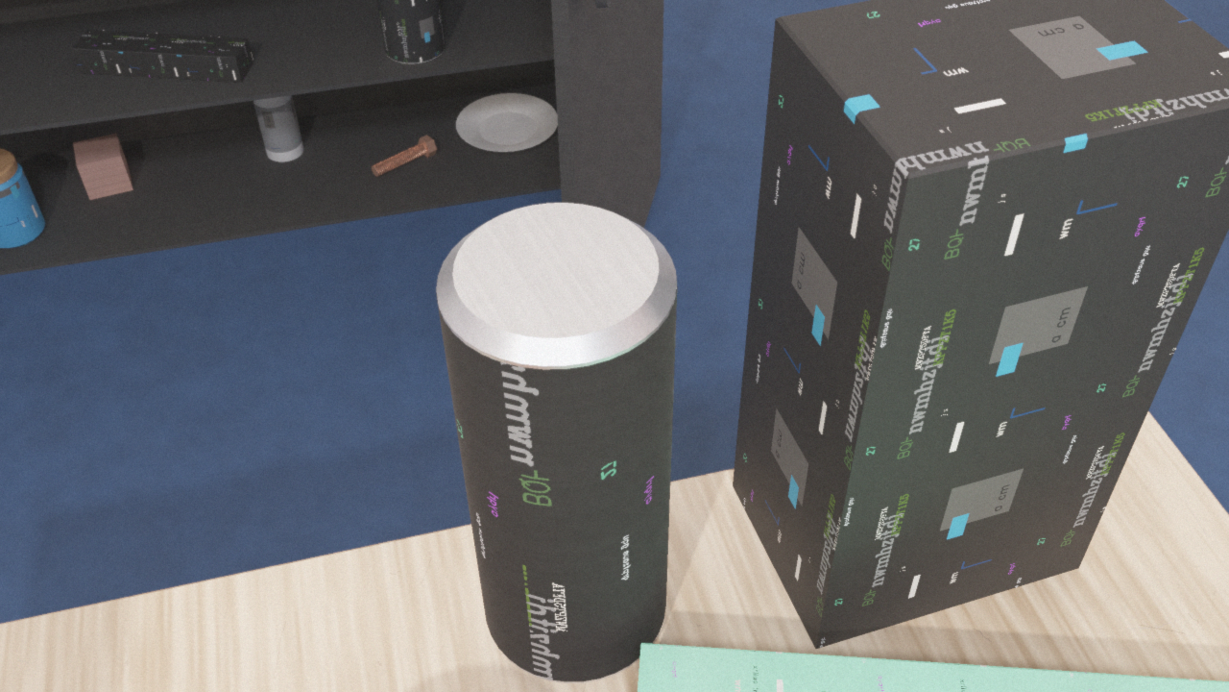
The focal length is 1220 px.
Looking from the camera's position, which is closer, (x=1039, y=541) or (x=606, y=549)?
(x=606, y=549)

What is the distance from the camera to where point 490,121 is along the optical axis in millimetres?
1720

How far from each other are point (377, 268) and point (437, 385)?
22.3cm

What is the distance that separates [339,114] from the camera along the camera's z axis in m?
1.743

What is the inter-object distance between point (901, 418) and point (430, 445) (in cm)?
105.8

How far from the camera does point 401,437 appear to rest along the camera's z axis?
1.314 m

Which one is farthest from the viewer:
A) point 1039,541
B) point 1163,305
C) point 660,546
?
point 1039,541

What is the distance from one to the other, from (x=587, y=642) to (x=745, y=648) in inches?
2.08

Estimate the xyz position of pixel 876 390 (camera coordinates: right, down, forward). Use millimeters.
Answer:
(59, 10, 274)

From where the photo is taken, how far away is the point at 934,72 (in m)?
0.256

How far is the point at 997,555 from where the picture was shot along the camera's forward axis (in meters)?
0.345

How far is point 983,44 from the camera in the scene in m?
0.264

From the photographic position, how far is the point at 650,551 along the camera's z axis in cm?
31.2

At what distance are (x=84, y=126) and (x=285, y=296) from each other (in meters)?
0.451

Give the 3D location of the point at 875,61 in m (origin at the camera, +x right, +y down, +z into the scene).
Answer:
(0.056, -0.061, 0.260)

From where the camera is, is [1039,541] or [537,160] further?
[537,160]

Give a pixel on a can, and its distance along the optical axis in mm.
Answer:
(565, 431), 264 mm

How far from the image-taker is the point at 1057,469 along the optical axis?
12.74 inches
